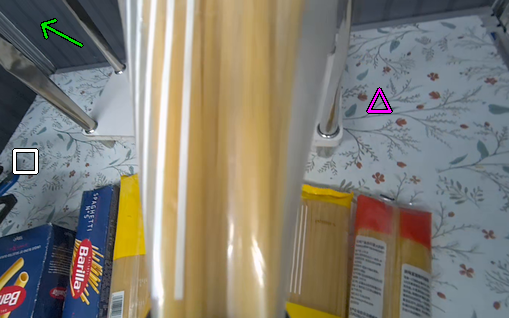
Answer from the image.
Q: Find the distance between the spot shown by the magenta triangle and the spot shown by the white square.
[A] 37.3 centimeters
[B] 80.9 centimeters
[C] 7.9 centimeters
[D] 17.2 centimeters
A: [B] 80.9 centimeters
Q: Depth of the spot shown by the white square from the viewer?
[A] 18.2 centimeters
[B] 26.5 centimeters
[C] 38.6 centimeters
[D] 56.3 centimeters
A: [D] 56.3 centimeters
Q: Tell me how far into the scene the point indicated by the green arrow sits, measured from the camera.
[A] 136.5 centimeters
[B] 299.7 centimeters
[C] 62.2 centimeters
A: [C] 62.2 centimeters
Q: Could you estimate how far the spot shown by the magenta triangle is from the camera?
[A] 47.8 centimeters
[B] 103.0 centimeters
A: [A] 47.8 centimeters
